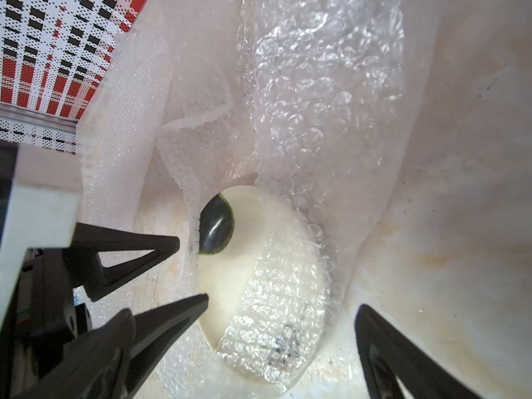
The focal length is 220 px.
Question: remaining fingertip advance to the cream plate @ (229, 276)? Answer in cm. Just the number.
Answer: 10.4

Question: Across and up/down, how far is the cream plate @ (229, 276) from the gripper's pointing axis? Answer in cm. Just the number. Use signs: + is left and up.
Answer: [1.1, -7.9]

